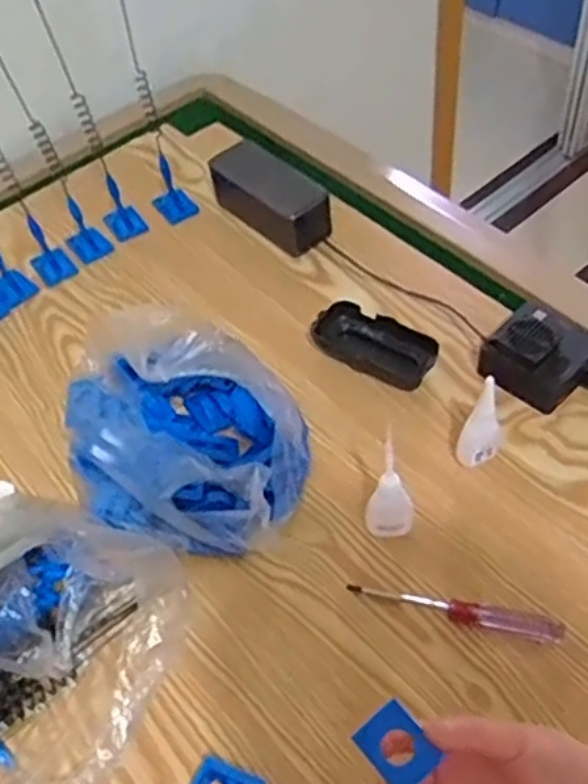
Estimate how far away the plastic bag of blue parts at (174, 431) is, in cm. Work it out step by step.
Edges: (188, 316), (188, 553)
Real span across the view ≈ 17.9 cm
Span in pixels = 553 - 316 = 237 px
Focal length ≈ 790 px
Depth = focal length × real span / span in pixels = 790 × 17.9 / 237 = 59.7 cm
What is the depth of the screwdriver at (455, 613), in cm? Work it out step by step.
Edges: (345, 586), (564, 633)
Real span across the view ≈ 15.8 cm
Span in pixels = √((564 - 345)² + (633 - 586)²) = 224 px
Depth = focal length × real span / span in pixels = 790 × 15.8 / 224 = 55.7 cm
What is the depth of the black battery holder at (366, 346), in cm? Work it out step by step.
Edges: (317, 314), (430, 370)
Real span across the view ≈ 11.0 cm
Span in pixels = √((430 - 317)² + (370 - 314)²) = 126 px
Depth = focal length × real span / span in pixels = 790 × 11.0 / 126 = 69.0 cm
